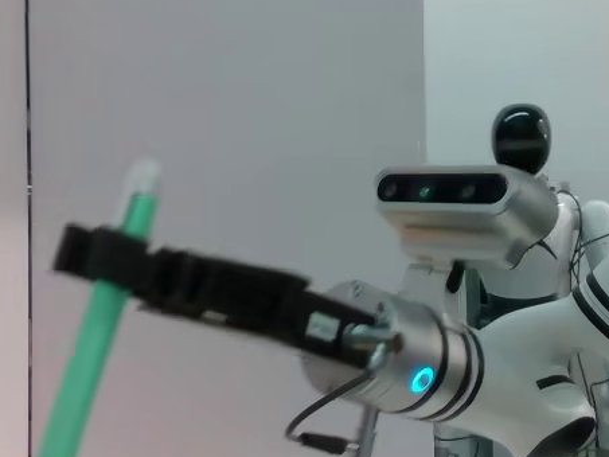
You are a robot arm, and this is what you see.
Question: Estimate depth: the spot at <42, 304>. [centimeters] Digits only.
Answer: 83.1

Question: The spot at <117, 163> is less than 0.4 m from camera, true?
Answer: No

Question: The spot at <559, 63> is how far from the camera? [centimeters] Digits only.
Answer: 280.3

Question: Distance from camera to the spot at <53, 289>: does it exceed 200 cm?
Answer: No

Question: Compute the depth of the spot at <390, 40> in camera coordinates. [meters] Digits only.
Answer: 0.799

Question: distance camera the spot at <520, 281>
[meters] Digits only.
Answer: 2.323

